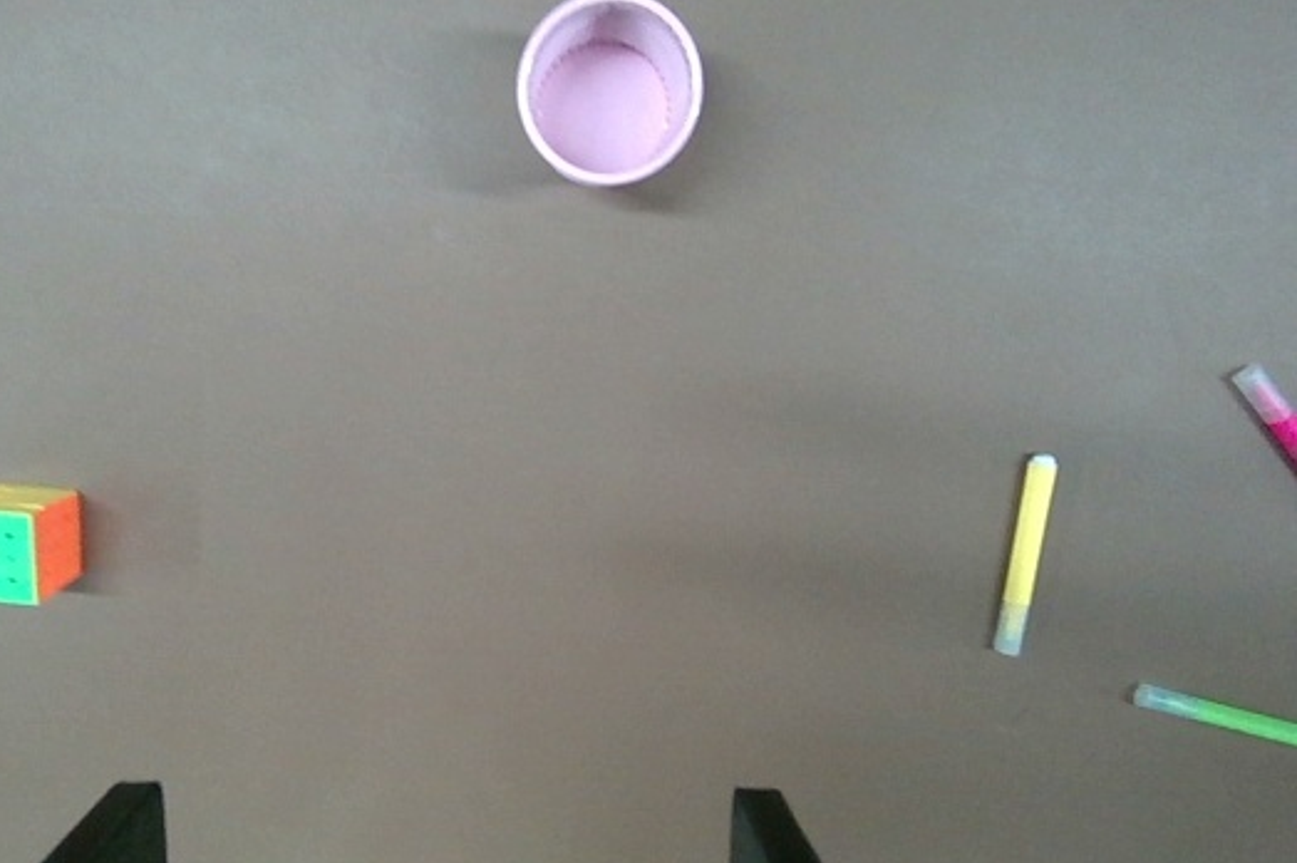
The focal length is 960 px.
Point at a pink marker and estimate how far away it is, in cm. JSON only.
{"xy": [1256, 385], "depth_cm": 57.3}
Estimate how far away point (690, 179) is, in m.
0.565
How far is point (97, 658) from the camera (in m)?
0.663
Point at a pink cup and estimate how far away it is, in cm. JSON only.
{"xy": [611, 63], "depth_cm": 55.0}
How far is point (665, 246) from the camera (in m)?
0.575
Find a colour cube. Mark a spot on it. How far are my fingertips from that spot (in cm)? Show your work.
Where the fingertips would meet: at (450, 845), depth ≈ 16.4 cm
Colour cube: at (11, 534), depth ≈ 58.1 cm
Ahead = object depth − fingertip depth = 58.1 − 16.4 = 41.7 cm
Right of the fingertips ≈ -29.3 cm
Down from the fingertips ≈ -3.0 cm
Total distance = √(ahead² + right² + down²) = √(41.7² + (-29.3)² + (-3.0)²) = 51.1 cm
